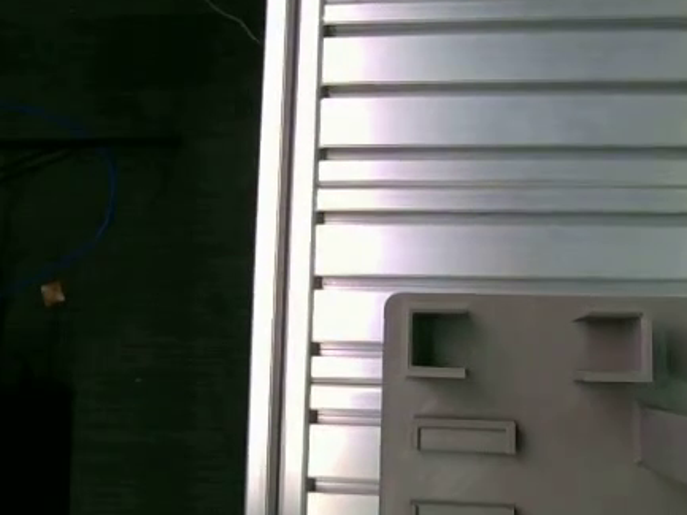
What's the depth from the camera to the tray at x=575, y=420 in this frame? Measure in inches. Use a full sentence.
From the viewpoint of this photo, the tray at x=575, y=420 is 13.2 inches away.
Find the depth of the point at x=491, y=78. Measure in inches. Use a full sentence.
Measured from the camera, the point at x=491, y=78 is 15.1 inches away.
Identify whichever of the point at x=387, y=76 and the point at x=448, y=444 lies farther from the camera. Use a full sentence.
Between the point at x=448, y=444 and the point at x=387, y=76, the one that lies farther from the camera is the point at x=387, y=76.
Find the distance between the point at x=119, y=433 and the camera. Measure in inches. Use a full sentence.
The distance between the lens and the point at x=119, y=433 is 47.8 inches.
